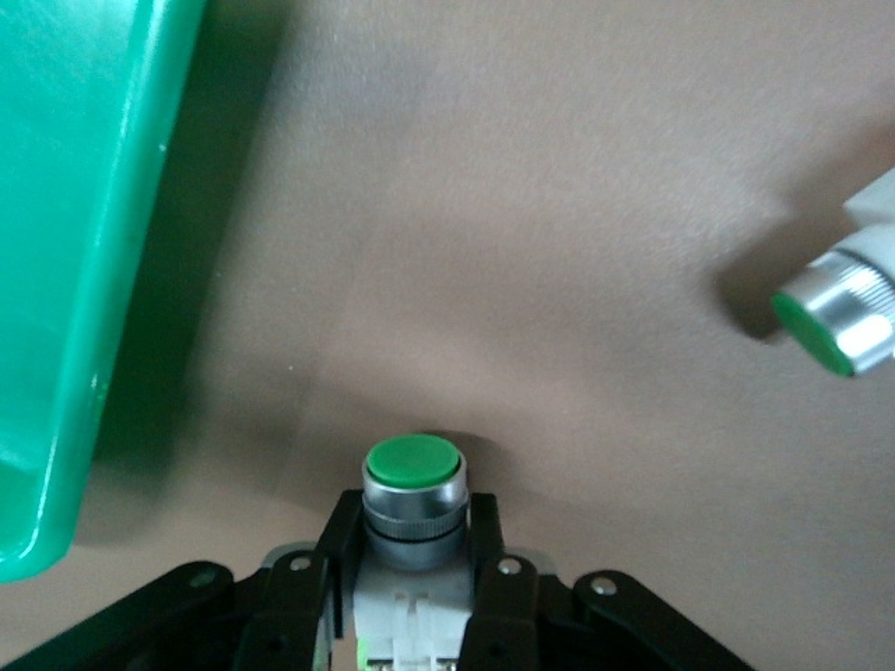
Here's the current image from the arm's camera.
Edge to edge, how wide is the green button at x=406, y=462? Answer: Looks like 0.024 metres.
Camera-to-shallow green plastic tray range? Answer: That's 0.131 metres.
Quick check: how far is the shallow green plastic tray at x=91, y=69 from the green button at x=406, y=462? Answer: ~0.124 metres
